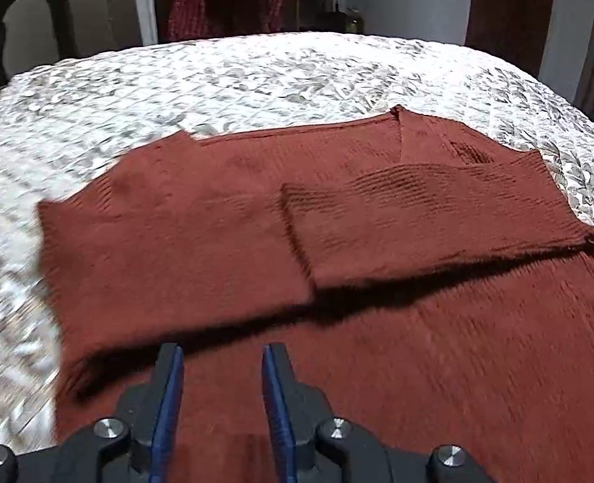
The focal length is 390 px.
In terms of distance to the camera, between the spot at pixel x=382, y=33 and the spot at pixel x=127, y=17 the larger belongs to the spot at pixel x=382, y=33.
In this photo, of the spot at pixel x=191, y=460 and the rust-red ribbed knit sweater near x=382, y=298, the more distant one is the rust-red ribbed knit sweater near x=382, y=298.
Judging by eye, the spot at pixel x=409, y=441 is 131mm from the camera.
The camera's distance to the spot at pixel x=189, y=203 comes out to 217mm.
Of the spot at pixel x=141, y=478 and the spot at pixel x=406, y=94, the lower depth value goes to the spot at pixel x=141, y=478.
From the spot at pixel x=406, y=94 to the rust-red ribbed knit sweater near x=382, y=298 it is 282mm.
